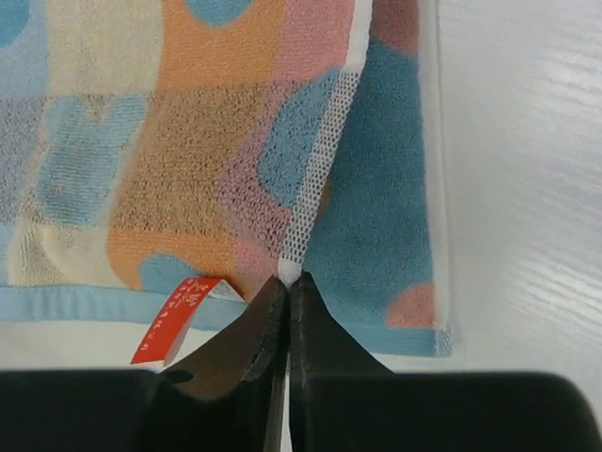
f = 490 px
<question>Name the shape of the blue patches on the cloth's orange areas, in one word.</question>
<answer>Rounded</answer>
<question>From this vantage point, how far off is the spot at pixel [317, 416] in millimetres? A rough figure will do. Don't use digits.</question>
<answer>thirty-two millimetres</answer>
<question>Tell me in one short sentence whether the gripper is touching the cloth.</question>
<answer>Yes, the gripper's fingertips are at the edge of the cloth.</answer>
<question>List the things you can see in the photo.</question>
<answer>A folded multicoloured cloth with a small tag lies on a pale surface, with black gripper fingers at the bottom edge.</answer>
